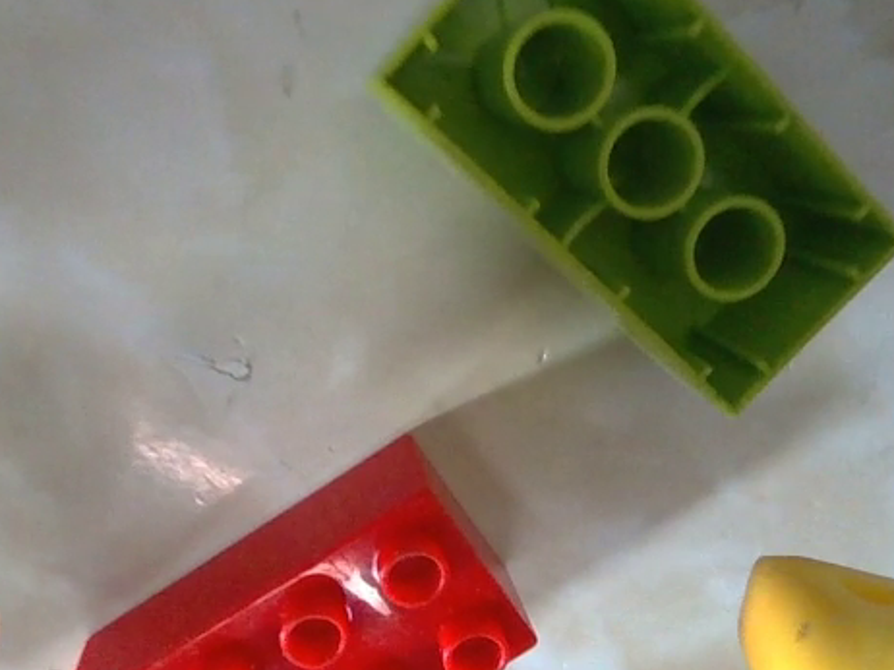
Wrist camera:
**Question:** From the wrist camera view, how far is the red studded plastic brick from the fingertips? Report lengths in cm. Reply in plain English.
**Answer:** About 1.8 centimetres straight-line.

